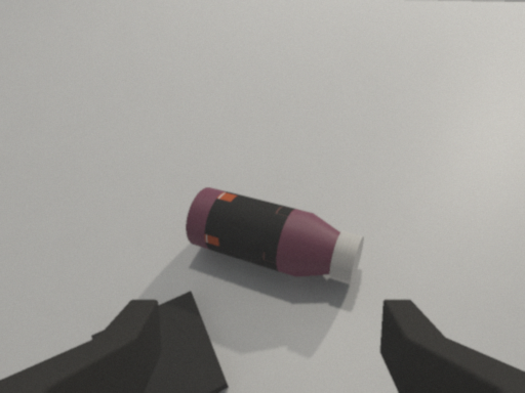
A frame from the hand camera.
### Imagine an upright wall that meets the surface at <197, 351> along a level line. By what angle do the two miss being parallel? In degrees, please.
90°

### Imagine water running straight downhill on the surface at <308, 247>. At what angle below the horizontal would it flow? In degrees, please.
42°

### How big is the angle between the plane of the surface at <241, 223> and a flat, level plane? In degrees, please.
30°

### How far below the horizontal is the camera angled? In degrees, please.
45°

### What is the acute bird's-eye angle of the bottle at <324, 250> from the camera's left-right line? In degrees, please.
24°

